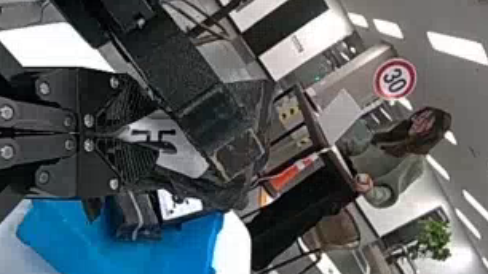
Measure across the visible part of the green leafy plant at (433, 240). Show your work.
True size: about 60.6 cm
Endpoints: (417, 240), (448, 240)
Apparent size = 448 - 417 = 31 px
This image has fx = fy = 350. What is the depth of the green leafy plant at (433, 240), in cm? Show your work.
Distance = focal length * true size / apparent size = 350 * 60.6 / 31 = 684.2 cm
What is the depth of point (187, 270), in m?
0.47
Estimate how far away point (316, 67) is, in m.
7.09
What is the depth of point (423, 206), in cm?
685.9
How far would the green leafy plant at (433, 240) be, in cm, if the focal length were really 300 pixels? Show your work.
Distance = focal length * true size / apparent size = 300 * 60.6 / 31 = 586.5 cm
